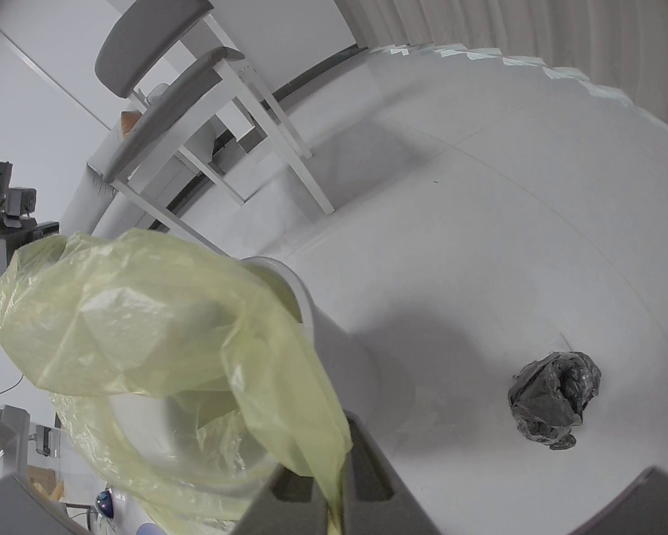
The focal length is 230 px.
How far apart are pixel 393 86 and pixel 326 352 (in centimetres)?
119.0

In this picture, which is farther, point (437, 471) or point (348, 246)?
point (348, 246)

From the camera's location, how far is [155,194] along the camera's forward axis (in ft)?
3.837

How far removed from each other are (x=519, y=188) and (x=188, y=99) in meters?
0.651

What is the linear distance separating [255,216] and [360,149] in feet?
1.398

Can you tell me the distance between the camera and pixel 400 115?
28.64 inches

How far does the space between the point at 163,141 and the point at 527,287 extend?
0.699m

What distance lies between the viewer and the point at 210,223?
998mm

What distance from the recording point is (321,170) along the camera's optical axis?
2.458 ft

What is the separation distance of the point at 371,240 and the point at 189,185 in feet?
5.043

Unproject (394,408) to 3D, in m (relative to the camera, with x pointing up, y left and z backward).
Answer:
(-0.213, -0.094, -0.307)

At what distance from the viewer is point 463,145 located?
20.41 inches

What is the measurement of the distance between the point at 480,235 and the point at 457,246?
4.9 centimetres

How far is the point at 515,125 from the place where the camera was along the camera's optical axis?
1.556 ft

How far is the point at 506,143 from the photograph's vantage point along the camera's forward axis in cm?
46.0

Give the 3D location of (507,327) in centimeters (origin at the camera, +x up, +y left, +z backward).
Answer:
(-8.3, -26.2, -29.1)

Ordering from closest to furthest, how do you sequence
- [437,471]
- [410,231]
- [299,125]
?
[437,471]
[410,231]
[299,125]

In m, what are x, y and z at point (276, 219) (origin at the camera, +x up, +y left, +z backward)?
(0.156, 0.184, -0.726)

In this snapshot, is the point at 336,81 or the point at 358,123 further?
the point at 336,81

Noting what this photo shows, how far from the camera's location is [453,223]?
1.395ft

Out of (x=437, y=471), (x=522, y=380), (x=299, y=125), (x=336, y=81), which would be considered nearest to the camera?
(x=522, y=380)

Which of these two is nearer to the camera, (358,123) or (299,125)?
(358,123)

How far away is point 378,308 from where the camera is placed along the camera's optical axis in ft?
1.346
